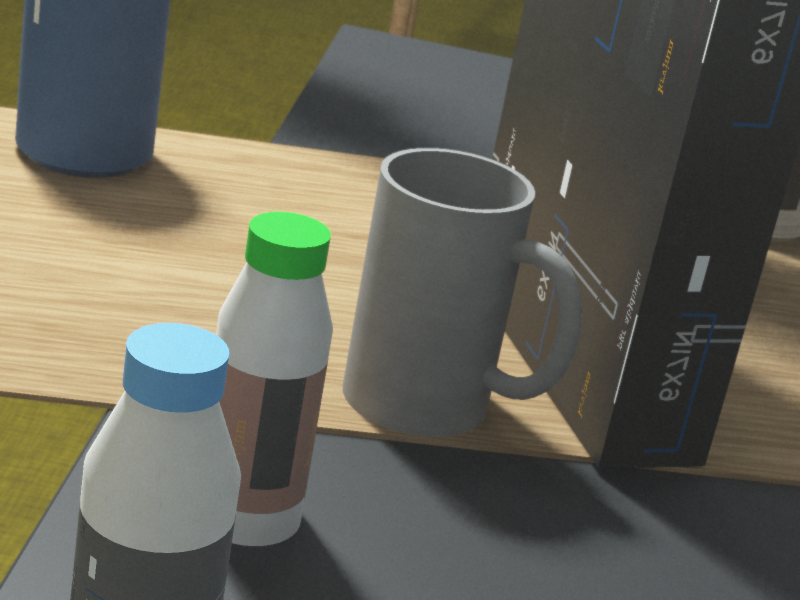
Depth-wise, of the mug at pixel x=448, y=294 and the bottle at pixel x=276, y=370, the nearer is the bottle.
Of the point at x=584, y=402 and the point at x=283, y=317, the one farther from the camera is the point at x=584, y=402.
Between the point at x=21, y=3 and the point at x=65, y=40, the nearer to the camera turns out to be the point at x=65, y=40.
The point at x=291, y=513 appears at a camera distance of 65.0 cm.
The range from the camera to the point at x=182, y=248 is 86.3 cm.
The camera sees the point at x=213, y=386 at a depth of 48.6 cm.
